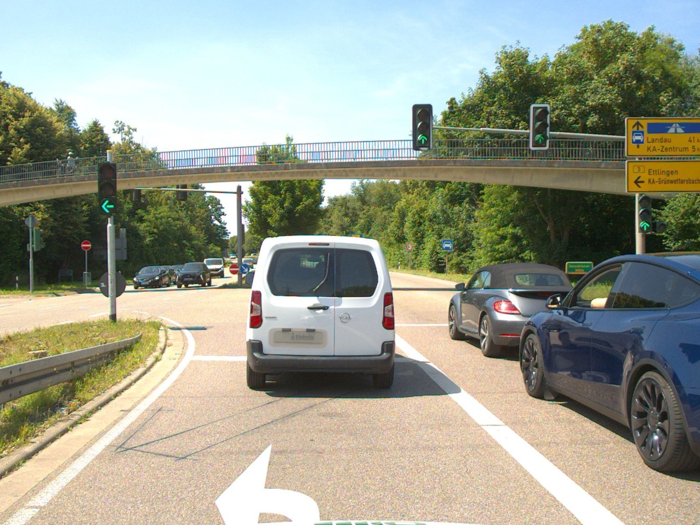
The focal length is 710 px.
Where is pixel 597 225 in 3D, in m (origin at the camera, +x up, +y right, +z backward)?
(2.57, 18.08, -52.19)

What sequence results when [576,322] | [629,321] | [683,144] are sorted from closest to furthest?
[629,321] < [576,322] < [683,144]

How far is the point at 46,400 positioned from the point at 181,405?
133 centimetres

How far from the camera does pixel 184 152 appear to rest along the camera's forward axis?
127 ft

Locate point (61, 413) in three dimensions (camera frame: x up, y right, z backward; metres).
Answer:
(-1.40, -2.80, -6.83)

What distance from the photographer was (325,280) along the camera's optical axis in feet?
26.1

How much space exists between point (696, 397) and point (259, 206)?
44498 millimetres

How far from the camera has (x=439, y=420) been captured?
6914 mm

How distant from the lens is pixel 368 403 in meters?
7.75

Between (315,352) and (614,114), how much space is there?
32.9m

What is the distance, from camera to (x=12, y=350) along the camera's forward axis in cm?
1087

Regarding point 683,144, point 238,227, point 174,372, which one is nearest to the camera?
point 174,372

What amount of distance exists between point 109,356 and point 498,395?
17.9 feet

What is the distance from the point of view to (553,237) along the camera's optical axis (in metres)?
41.9

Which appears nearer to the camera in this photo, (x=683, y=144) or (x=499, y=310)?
(x=499, y=310)

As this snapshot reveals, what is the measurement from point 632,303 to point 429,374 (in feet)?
12.0

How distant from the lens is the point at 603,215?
49.1 metres

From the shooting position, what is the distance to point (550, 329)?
7.68 meters

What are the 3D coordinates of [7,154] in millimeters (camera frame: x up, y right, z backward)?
(8321, -27733, -56677)

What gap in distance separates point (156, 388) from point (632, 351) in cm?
530

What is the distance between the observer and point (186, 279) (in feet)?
145

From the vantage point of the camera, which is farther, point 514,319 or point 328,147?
point 328,147

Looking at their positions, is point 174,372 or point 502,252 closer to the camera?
point 174,372
